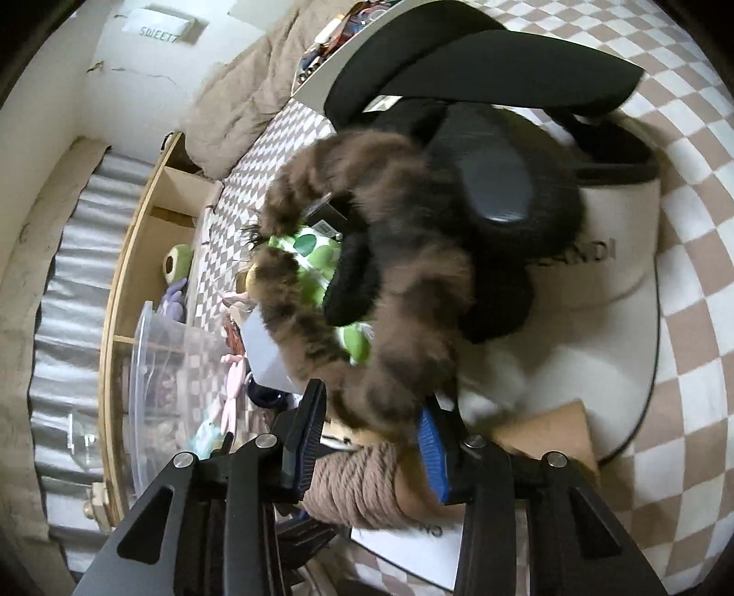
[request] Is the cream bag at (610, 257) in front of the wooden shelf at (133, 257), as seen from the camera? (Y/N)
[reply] Y.
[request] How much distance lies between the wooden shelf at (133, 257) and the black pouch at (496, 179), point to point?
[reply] 106.3cm.
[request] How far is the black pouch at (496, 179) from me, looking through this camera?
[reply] 6.8cm.
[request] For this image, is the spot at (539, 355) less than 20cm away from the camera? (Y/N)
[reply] Y.
